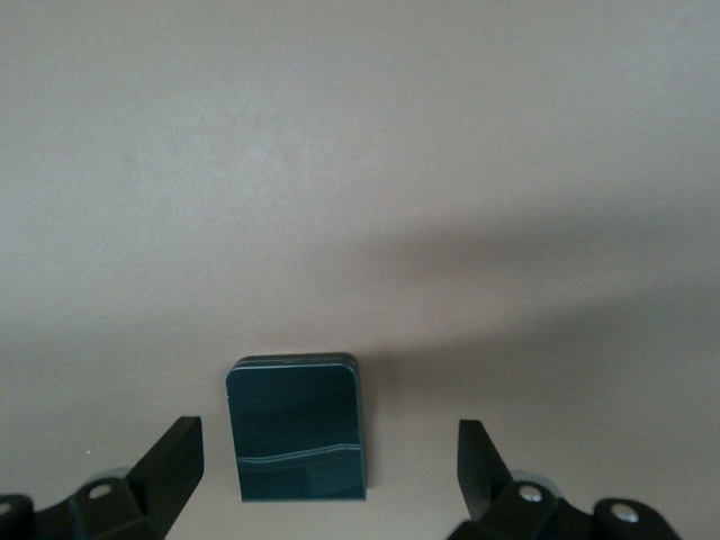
the black phone at (298, 426) width (mm): 72
